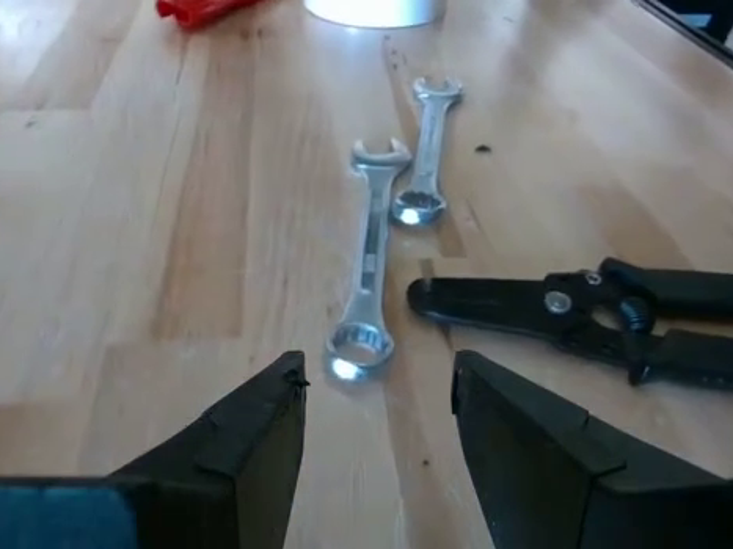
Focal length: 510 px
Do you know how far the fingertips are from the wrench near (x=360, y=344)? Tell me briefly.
Around 0.059 m to the wrench near (x=360, y=344).
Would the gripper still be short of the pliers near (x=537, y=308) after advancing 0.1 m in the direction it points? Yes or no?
no
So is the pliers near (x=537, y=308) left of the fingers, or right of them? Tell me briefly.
Right!
